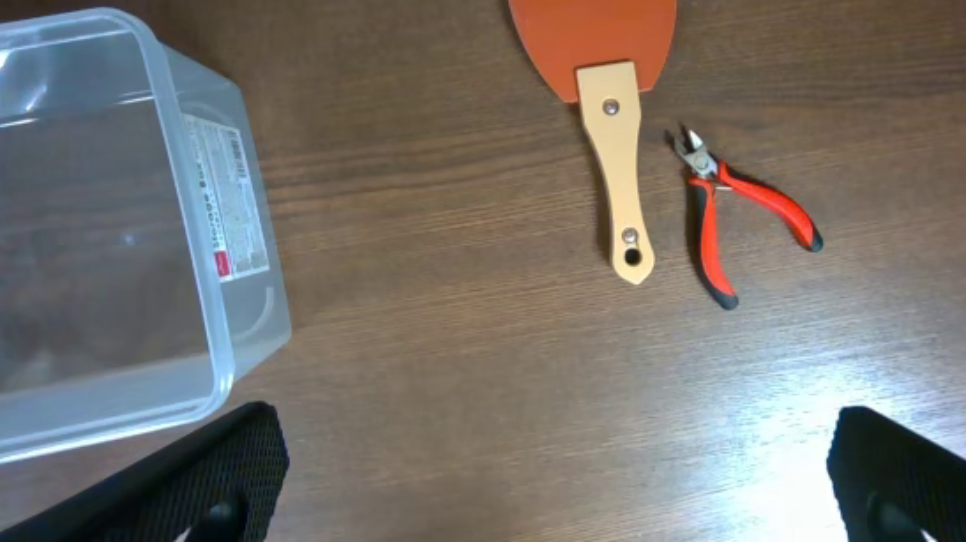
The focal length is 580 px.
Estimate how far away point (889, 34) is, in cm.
35.3
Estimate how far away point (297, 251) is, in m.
0.350
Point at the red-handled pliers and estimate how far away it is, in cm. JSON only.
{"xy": [716, 177], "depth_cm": 34.6}
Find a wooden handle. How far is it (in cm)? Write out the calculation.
Location: (604, 82)
Endpoints: (605, 66), (632, 283)
Span in the image = sqrt((632 - 605)**2 + (283 - 66)**2) = 219 px
Actual span ~ 12.8 cm
Distance = focal length * actual span / span in the image = 580 * 12.8 / 219 = 33.9 cm
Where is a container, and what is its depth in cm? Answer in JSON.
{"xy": [142, 311], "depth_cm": 34.9}
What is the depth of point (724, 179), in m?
0.344
